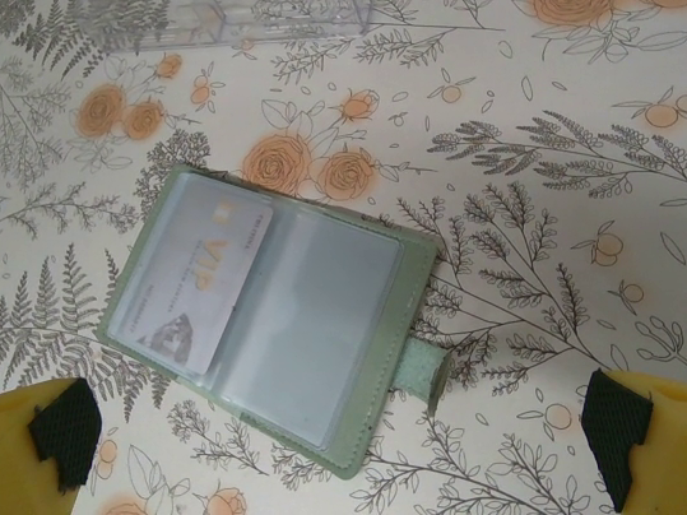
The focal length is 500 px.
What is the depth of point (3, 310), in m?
0.30
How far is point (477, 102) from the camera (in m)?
0.24
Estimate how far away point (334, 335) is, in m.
0.22
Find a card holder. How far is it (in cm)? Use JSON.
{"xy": [302, 362], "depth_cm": 22.0}
